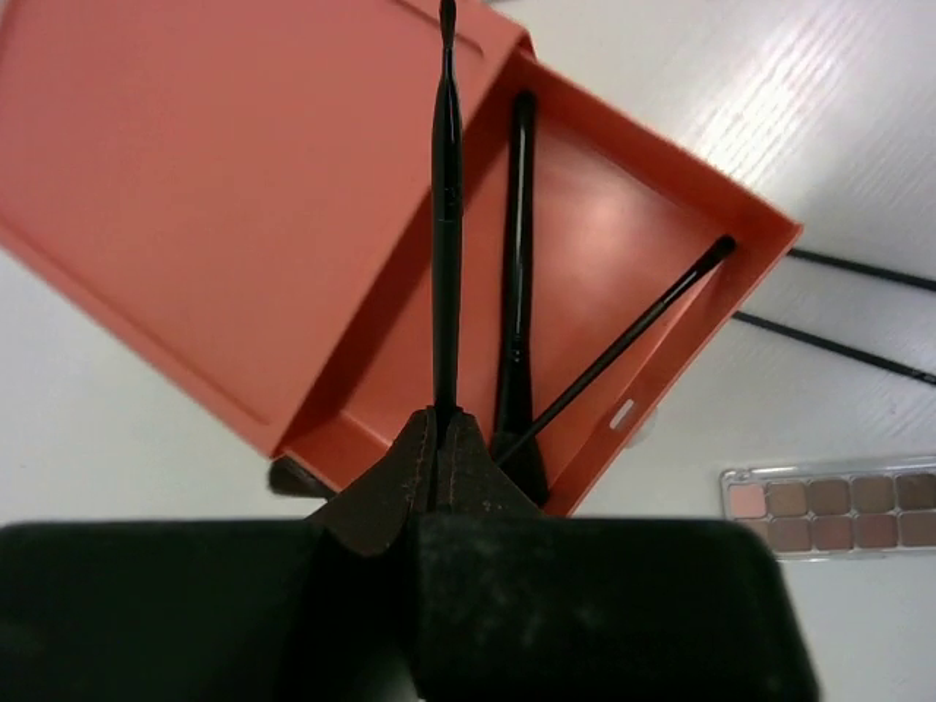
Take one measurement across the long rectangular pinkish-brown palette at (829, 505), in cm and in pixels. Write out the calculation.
Physical size: about 5.3 cm
Edge pixels: (828, 462), (832, 556)
Size in pixels = sqrt((832 - 828)^2 + (556 - 462)^2) = 94 px
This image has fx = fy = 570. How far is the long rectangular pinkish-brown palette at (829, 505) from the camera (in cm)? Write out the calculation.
Distance = focal length * physical size / size in pixels = 570 * 5.3 / 94 = 32.1 cm
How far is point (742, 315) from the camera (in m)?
0.315
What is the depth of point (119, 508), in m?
0.436
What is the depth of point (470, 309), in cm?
27.2
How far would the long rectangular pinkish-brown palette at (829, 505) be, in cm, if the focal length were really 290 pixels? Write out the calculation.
Distance = focal length * physical size / size in pixels = 290 * 5.3 / 94 = 16.4 cm
